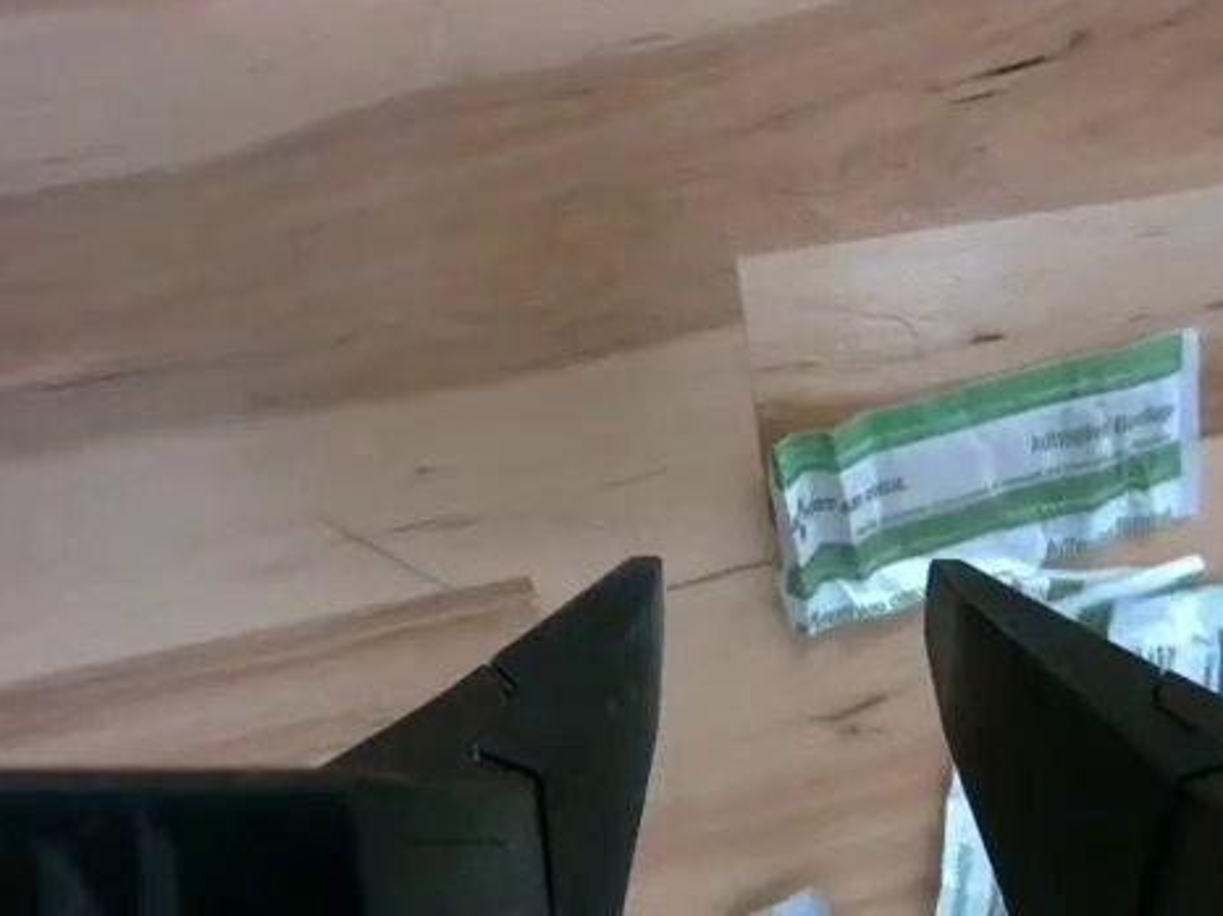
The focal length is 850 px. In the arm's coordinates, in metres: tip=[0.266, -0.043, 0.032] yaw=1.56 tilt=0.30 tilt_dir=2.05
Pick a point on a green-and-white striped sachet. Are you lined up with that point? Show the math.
Green-and-white striped sachet: pixel (1027, 465)
Spot straight below the gripper: (724, 528)
Gap right in the image ≈ 0.052 m
Gap up in the image ≈ 0.009 m
Image right, in the arm's axes = (cos(yaw), sin(yaw)) = (cos(1.56), sin(1.56)) = (0.011, 1.000)
Image up, in the arm's axes = (-sin(yaw), cos(yaw)) = (-1.000, 0.011)
Move = gap right × image right + gap up × image up = 0.052 × (0.011, 1.000) + 0.009 × (-1.000, 0.011) = (-0.008, 0.052) m
New position = tip + move = (0.266, -0.043) + (-0.008, 0.052) = (0.258, 0.009) m
Length of the move = √((-0.008)² + 0.052²) = 0.053 m
Lined up (within 0.02 m)? 0.053 ≥ 0.02, so no
